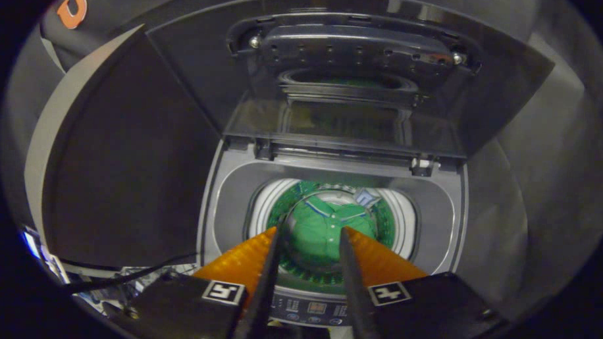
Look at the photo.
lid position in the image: <349, 72>
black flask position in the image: No black flask in view
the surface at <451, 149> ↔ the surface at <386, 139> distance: 8.6 cm
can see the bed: False
